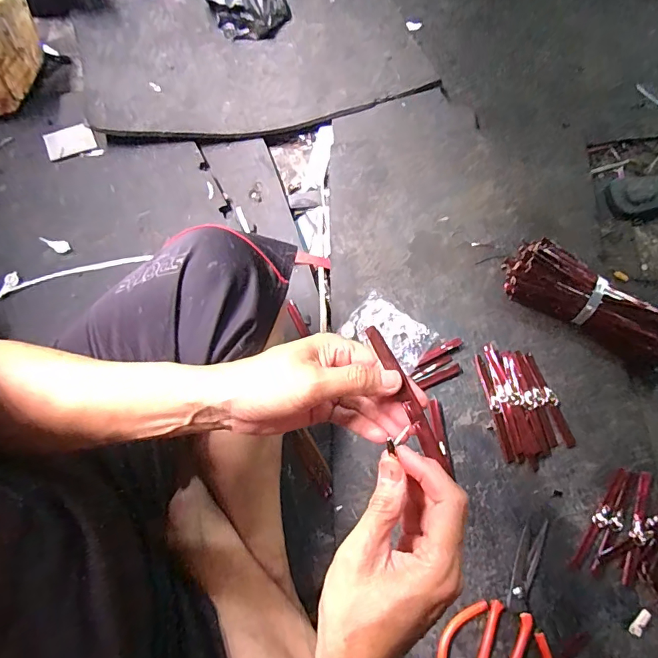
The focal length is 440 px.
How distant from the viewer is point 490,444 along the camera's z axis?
57.0 cm

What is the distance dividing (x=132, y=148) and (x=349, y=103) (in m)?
0.37

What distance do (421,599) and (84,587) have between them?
35.3cm

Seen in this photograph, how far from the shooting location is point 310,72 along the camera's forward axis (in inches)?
33.45

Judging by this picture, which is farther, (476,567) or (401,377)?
(476,567)

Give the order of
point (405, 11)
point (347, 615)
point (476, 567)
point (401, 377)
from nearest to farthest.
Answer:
point (347, 615)
point (401, 377)
point (476, 567)
point (405, 11)

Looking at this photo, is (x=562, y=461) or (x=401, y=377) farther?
(x=562, y=461)

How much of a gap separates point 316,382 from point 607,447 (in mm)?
491

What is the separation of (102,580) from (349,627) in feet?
1.01

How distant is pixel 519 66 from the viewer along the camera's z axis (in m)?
0.83

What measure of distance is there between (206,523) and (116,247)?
41.8 centimetres

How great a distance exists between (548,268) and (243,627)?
0.58 m

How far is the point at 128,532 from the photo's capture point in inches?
17.80

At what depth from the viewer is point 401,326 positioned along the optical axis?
24.81 inches

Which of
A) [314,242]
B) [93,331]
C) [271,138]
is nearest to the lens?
[93,331]

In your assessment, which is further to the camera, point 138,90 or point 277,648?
point 138,90

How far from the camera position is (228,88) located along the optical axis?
812 millimetres

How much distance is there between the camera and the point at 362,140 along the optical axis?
2.464ft

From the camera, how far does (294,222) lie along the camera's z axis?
28.47 inches

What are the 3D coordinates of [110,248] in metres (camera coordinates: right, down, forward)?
(-0.312, -0.114, 0.663)

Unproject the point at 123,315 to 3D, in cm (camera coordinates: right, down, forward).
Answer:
(-19.9, -1.2, 44.4)

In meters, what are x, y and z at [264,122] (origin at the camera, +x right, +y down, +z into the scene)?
(-0.108, -0.351, 0.781)

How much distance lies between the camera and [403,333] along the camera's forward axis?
626mm
